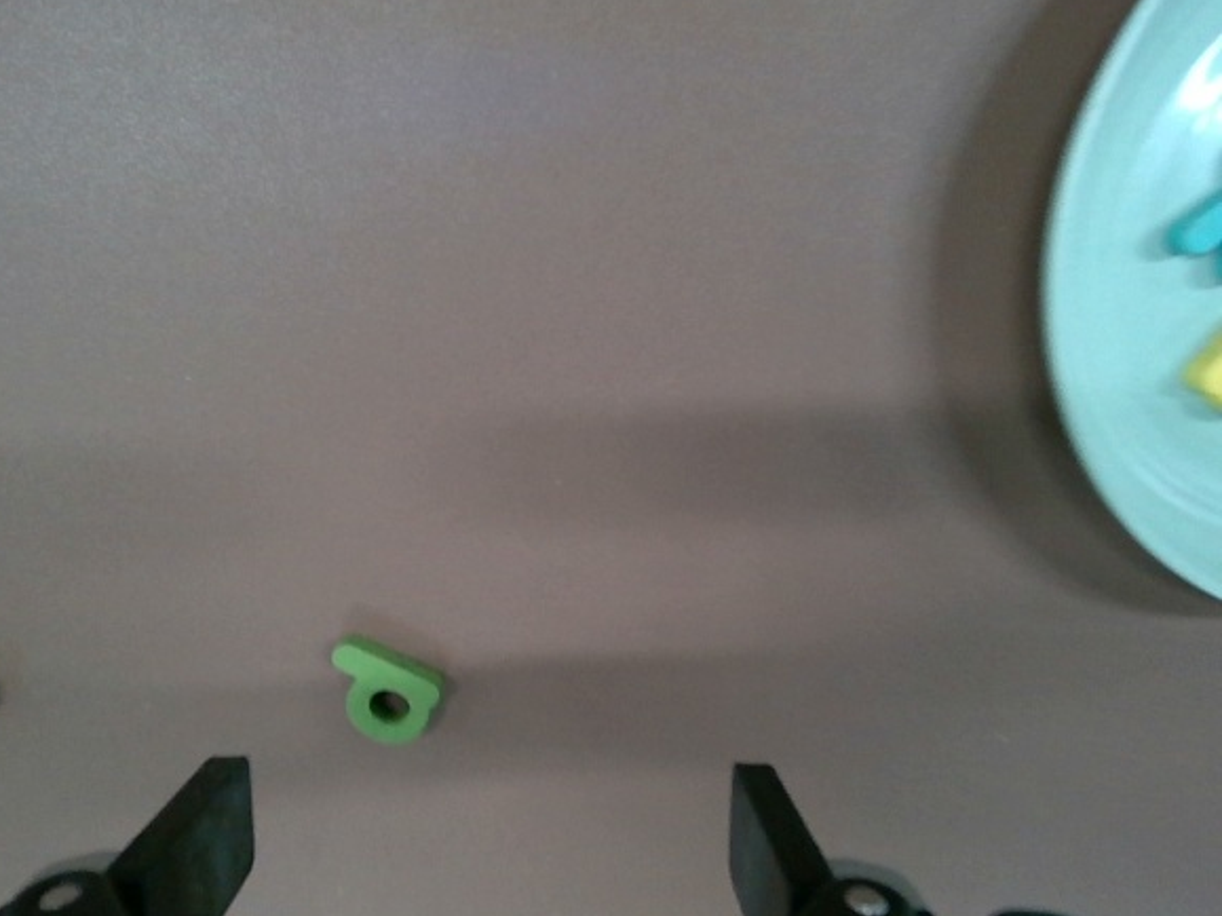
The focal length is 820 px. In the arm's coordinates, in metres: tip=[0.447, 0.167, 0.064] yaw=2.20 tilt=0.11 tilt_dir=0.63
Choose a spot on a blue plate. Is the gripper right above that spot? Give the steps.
Blue plate: at (1130, 307)
Going straight down, the gripper lands at: (511, 636)
Error right in the image ≈ 0.159 m
Error up in the image ≈ 0.091 m
Image right, in the arm's axes = (cos(yaw), sin(yaw)) = (cos(2.20), sin(2.20)) = (-0.589, 0.808)
Image up, in the arm's axes = (-sin(yaw), cos(yaw)) = (-0.808, -0.589)
Move = error right * image right + error up * image up = 0.159 * (-0.589, 0.808) + 0.091 * (-0.808, -0.589) = (-0.167, 0.075) m
Target = tip + move = (0.447, 0.167) + (-0.167, 0.075) = (0.280, 0.242) m
Distance to move = sqrt((-0.167)^2 + 0.075^2) = 0.183 m
Lined up (within 0.02 m)? 0.183 >= 0.02, so no
